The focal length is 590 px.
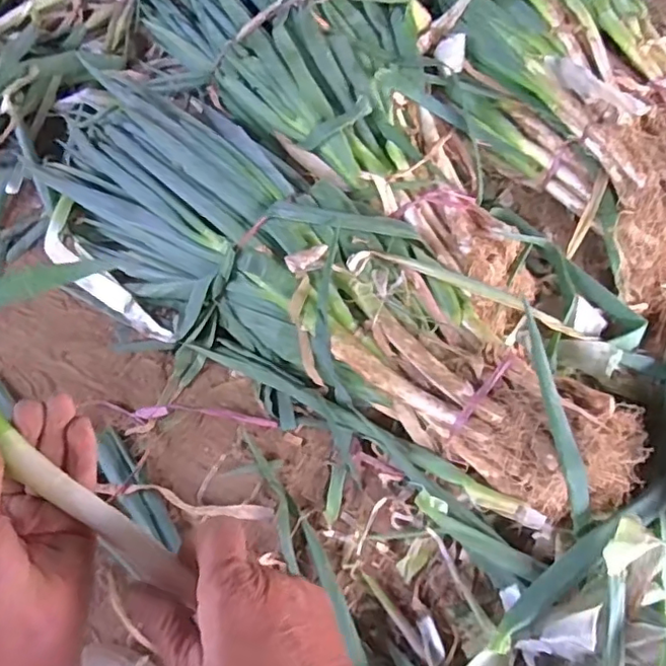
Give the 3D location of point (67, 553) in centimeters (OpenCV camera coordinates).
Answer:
(-12.9, 10.8, 28.5)

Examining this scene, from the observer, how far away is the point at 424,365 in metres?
0.755

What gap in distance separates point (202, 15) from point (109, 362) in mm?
725

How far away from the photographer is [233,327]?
89.0cm

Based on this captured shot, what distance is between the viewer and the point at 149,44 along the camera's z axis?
1.335m

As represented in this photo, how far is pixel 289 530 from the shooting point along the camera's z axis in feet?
2.541

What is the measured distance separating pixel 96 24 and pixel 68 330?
0.852m

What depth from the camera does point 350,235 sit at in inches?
33.39

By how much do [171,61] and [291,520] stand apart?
1049 millimetres

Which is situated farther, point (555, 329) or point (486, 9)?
point (486, 9)

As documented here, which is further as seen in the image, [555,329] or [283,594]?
[555,329]

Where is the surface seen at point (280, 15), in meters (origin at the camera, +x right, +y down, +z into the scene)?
(-0.096, -0.579, 1.069)

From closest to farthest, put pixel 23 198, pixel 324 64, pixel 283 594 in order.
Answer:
1. pixel 283 594
2. pixel 324 64
3. pixel 23 198

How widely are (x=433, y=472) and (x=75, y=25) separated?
4.359 feet

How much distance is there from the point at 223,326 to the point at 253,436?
0.176 metres

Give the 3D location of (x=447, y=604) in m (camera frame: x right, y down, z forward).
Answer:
(0.140, 0.332, 0.714)

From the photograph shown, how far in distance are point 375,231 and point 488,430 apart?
33.3 cm

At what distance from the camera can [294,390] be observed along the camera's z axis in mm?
869

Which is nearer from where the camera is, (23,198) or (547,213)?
(547,213)

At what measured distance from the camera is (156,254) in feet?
3.050

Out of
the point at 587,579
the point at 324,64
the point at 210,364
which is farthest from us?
the point at 324,64

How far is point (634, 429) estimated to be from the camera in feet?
2.446

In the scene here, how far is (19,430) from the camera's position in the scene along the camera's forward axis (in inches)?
11.82
